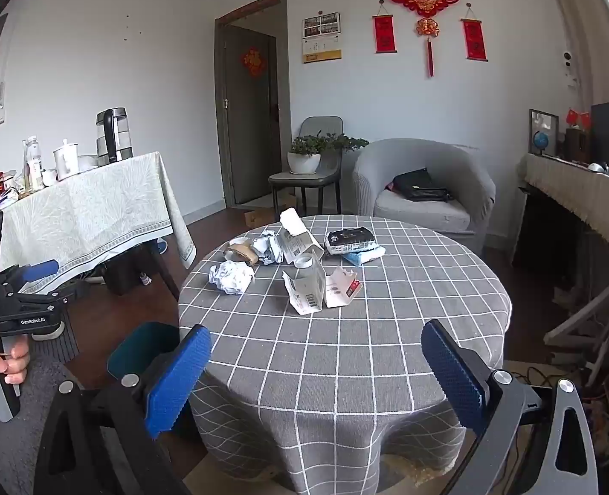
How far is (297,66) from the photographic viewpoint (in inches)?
66.53

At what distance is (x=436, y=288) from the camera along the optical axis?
1.054 feet

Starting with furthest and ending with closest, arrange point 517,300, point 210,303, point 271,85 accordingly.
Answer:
point 271,85 → point 517,300 → point 210,303

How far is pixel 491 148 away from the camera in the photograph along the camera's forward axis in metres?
1.273

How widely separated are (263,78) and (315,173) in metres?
1.761

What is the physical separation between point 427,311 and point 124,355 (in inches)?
28.24

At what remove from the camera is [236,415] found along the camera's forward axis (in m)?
0.280

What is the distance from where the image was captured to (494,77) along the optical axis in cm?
105.6

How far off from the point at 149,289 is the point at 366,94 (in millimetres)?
1857

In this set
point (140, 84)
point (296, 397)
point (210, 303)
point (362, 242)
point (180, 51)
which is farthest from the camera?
point (180, 51)

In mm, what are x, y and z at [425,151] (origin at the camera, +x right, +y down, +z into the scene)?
(754, -605, 1437)

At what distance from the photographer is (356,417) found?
6.90 inches

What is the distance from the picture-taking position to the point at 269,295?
0.338 metres

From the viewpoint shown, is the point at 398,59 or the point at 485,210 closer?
the point at 485,210

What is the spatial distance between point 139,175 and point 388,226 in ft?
2.476

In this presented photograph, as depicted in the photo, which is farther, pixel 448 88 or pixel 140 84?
pixel 140 84

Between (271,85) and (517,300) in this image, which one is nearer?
(517,300)

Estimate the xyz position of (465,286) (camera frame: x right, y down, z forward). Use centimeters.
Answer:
(22.5, 5.5, 31.5)

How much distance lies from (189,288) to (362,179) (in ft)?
3.164

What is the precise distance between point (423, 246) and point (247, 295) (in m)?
0.315

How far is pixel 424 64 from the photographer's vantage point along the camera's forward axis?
126.5 cm

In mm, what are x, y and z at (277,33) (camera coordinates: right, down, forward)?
(-363, -2601, 2401)

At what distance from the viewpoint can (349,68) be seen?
1524 mm
